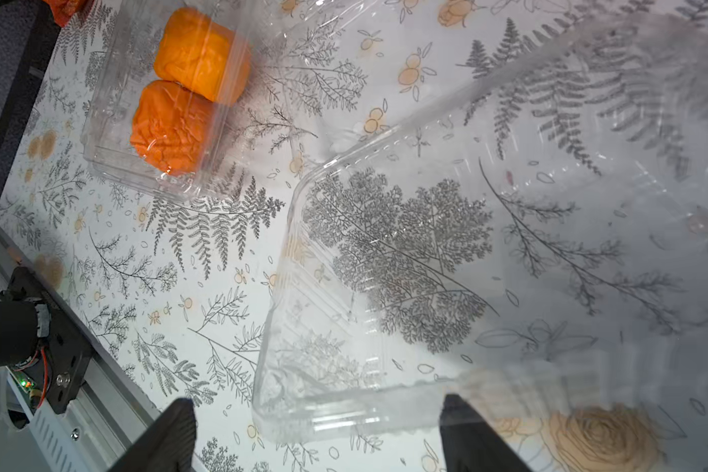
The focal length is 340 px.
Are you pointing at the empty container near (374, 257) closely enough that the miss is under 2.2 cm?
no
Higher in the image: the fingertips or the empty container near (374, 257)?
the empty container near (374, 257)
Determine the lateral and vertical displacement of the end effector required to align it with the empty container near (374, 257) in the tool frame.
3.7 cm right, 2.5 cm down
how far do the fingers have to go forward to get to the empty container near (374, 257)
about 11.8 cm
